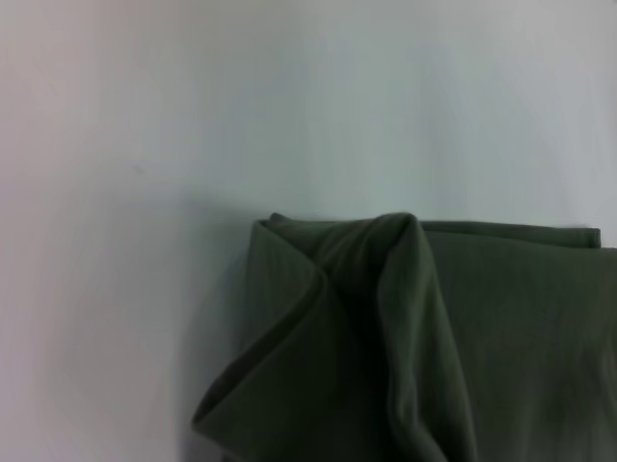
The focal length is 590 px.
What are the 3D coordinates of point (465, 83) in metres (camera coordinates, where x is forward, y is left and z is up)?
(0.416, -0.115, 0.107)

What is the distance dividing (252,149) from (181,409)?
127 millimetres

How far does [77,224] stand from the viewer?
0.767 feet

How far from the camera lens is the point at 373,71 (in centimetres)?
35.8

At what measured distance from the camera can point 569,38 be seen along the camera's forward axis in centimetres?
53.2

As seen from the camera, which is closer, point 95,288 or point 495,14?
point 95,288

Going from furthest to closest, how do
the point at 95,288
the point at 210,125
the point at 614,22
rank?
the point at 614,22, the point at 210,125, the point at 95,288

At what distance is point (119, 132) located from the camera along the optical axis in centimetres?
25.1

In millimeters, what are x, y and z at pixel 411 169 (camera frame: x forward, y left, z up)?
(365, -68, 40)

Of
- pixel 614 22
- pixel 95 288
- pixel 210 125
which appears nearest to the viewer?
pixel 95 288

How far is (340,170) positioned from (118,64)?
129mm

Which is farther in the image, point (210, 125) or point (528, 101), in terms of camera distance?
point (528, 101)

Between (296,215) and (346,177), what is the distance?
4.5 cm

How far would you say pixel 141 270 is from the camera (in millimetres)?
247

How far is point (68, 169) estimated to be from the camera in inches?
9.27

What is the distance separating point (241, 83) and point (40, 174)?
0.110m

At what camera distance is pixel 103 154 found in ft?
0.804

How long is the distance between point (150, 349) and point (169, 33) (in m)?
0.145

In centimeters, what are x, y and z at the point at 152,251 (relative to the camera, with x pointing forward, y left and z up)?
(25.2, 6.4, -0.7)

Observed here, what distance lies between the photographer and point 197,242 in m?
0.265

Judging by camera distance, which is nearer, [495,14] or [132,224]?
[132,224]

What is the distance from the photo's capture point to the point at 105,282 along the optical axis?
237 mm

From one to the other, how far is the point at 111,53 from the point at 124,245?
0.084 meters
